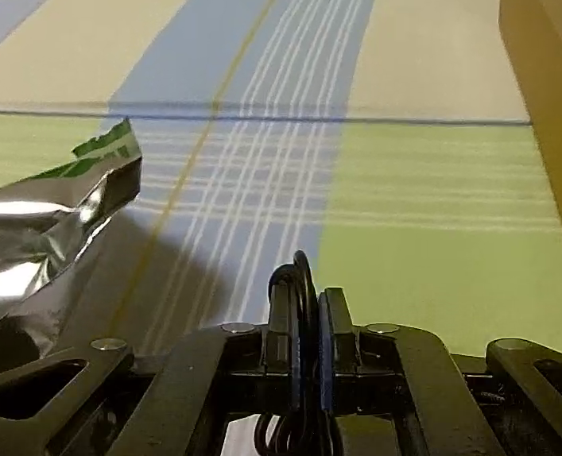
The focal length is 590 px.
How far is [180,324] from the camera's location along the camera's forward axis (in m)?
0.238

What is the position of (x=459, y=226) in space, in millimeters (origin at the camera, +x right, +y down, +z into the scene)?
(79, 0, 256)

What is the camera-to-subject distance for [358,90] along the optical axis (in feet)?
1.092

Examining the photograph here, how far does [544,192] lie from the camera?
0.860 ft

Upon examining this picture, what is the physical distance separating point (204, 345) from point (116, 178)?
0.368 ft

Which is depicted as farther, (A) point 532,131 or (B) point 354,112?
(B) point 354,112

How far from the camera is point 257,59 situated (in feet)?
1.210

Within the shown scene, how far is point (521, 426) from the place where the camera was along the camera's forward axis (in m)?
0.073

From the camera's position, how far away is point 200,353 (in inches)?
3.57

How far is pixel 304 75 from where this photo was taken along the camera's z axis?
34.9 centimetres

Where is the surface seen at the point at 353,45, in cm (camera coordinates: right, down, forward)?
(4.6, -11.6, 36.6)

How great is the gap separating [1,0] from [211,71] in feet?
0.951

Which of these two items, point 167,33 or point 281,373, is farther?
point 167,33

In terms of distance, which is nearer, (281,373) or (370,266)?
(281,373)

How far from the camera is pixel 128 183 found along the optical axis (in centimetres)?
19.6

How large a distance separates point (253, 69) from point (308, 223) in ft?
0.444

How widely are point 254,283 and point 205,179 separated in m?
0.072

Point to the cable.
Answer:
(295, 309)
